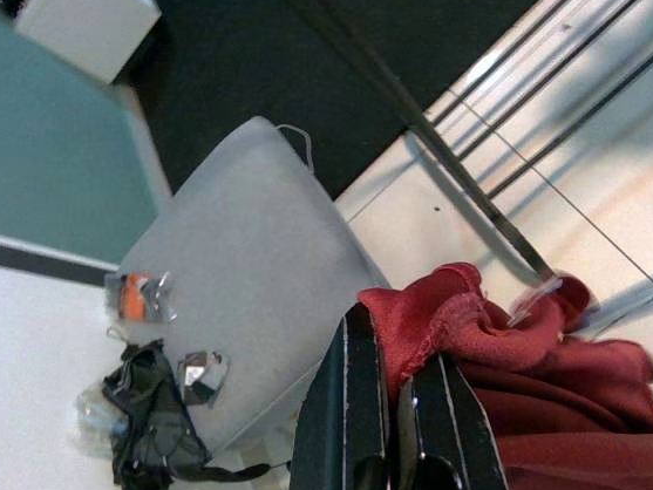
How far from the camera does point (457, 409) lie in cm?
7.6

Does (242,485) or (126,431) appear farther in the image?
(242,485)

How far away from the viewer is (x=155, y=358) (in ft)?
3.11

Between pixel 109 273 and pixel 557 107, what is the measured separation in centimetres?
114.8

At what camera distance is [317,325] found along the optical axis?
2.596 ft

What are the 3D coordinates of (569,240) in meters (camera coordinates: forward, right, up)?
(0.931, 0.485, 0.008)

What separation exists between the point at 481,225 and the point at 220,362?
2.033ft

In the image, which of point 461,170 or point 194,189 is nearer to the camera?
point 461,170

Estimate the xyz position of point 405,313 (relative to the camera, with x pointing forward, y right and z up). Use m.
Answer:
(0.090, 0.015, -0.013)

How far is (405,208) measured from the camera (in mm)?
1185

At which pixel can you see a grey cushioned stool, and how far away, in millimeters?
[239, 287], 901 millimeters

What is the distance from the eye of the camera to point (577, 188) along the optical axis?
0.95 meters

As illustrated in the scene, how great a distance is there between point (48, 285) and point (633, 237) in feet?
4.01

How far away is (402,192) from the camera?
1201mm

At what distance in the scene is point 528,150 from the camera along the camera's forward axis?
104.1cm

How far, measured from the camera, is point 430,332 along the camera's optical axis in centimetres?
8.7

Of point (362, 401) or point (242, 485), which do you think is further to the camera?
point (242, 485)

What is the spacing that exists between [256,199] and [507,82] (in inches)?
25.97
